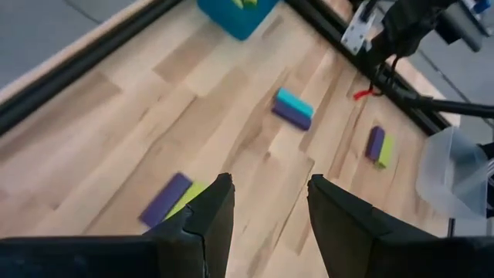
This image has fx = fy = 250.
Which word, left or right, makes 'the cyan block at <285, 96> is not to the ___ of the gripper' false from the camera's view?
right

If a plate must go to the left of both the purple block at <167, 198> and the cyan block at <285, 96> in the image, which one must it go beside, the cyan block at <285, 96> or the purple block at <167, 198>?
the purple block

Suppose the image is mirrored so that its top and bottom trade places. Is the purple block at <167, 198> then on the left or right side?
left

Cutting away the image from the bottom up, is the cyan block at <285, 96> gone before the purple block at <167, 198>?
no

